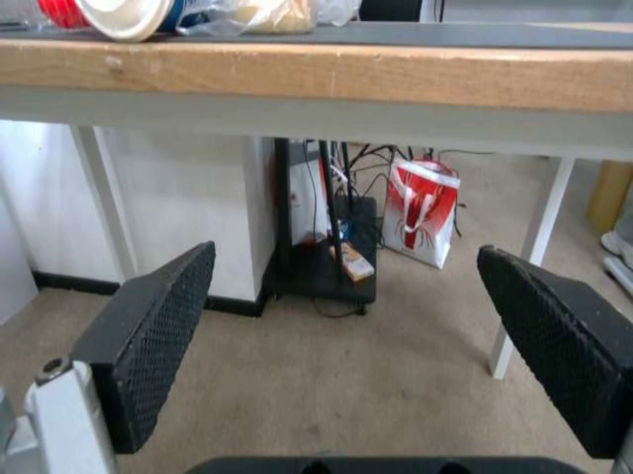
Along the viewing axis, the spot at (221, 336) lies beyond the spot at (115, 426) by 101.7 centimeters.
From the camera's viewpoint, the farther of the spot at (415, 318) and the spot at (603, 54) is the spot at (415, 318).
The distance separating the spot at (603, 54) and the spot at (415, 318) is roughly 105.6 centimeters.
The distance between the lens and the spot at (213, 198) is 100.6 centimeters.
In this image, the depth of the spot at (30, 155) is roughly 105.0 centimeters.
